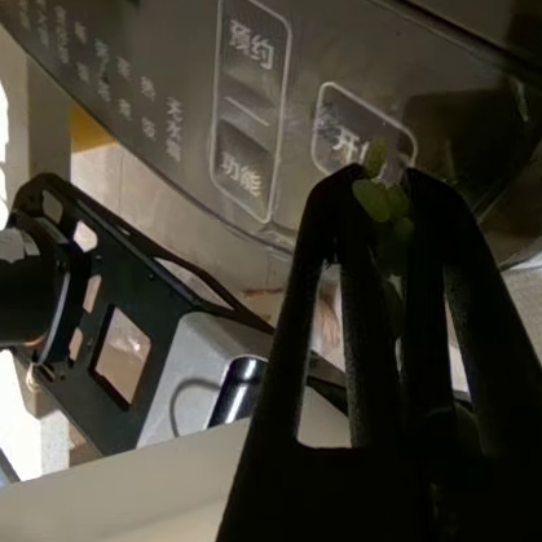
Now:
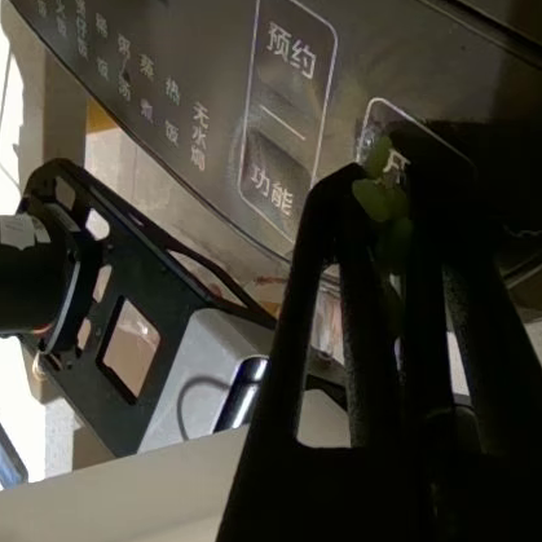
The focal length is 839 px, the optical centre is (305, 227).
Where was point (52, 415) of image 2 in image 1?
[47, 430]
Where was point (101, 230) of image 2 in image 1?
[89, 242]
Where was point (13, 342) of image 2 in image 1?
[6, 356]
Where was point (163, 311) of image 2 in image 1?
[153, 317]
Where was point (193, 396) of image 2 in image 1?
[185, 398]
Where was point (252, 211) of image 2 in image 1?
[225, 196]
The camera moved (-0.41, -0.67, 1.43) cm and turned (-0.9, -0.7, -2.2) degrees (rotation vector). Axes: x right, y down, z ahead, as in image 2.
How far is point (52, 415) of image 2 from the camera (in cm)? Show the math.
Same point in image 1: (47, 430)
Lens distortion: small
Without the rotation = (47, 430) rotated by (0.9, 0.7, 2.2) degrees = (52, 406)
Parallax in y = 406 − 415 = -9 px, too small to triangulate
Depth ≈ 83.3 cm
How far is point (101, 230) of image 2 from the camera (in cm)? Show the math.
Same point in image 1: (89, 242)
Lens distortion: small
Without the rotation = (89, 242) rotated by (0.9, 0.7, 2.2) degrees = (100, 221)
Parallax in y = 221 − 230 = -9 px, too small to triangulate
Depth ≈ 60.7 cm
